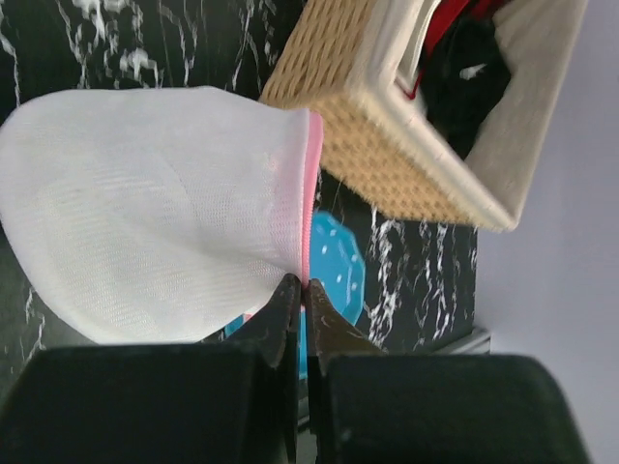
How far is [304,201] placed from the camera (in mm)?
118

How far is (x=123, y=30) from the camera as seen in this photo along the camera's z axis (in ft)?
1.03

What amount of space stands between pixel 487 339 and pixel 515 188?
46.1cm

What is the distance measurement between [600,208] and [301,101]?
1.753 ft

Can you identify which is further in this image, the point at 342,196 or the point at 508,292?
the point at 508,292

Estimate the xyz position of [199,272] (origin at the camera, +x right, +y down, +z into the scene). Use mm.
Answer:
(-43, 14, 147)

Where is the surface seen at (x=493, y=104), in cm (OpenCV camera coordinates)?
(23.2, -16.6, 47.4)

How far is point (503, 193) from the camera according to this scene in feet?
1.36

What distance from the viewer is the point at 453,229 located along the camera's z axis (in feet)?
2.12

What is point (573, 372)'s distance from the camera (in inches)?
25.50

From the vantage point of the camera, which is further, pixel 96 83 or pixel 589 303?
pixel 589 303

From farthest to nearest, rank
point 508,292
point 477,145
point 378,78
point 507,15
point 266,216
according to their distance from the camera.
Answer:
point 508,292
point 507,15
point 477,145
point 378,78
point 266,216

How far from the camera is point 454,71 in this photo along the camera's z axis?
17.62 inches

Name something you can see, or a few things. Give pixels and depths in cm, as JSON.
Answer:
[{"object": "basket", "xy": [387, 145], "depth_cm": 33.7}]

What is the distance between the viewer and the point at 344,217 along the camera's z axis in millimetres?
491

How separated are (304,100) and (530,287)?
57.7 centimetres

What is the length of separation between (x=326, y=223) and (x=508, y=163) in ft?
0.72

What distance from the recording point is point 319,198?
462 millimetres
